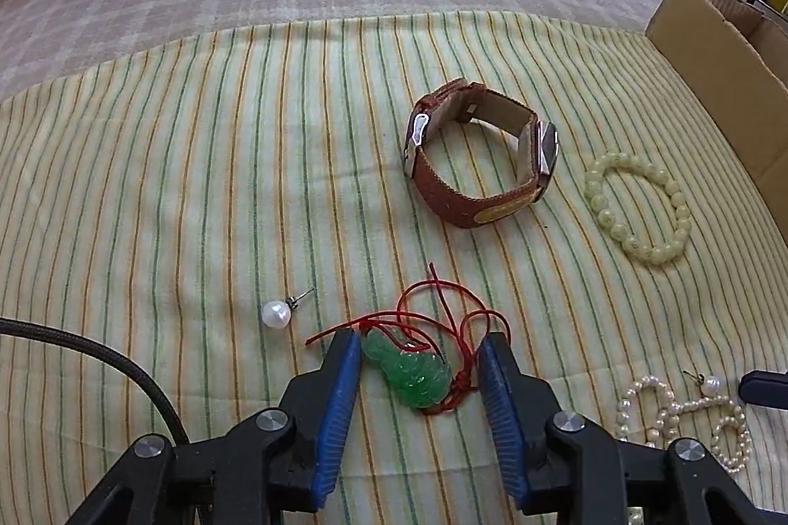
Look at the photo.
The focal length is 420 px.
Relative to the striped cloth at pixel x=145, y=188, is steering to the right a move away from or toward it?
away from
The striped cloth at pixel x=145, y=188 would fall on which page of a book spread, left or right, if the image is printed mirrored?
right
